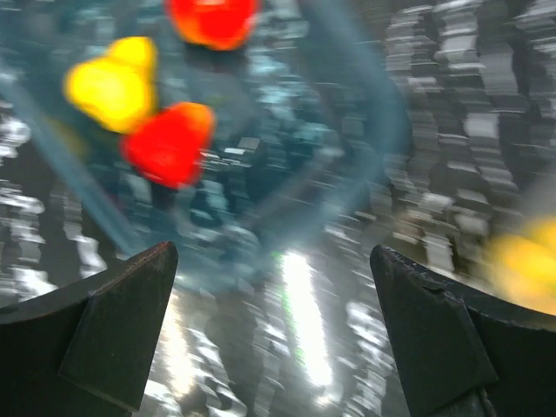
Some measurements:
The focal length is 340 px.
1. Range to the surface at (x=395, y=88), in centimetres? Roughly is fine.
37cm
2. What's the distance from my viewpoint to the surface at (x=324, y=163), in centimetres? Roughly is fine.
36cm
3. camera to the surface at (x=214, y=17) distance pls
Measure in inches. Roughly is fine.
12in
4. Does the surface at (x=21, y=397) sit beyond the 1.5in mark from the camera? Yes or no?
yes
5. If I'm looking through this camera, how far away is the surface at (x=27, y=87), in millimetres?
319mm
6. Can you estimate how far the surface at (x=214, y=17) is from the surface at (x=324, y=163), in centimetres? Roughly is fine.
17cm
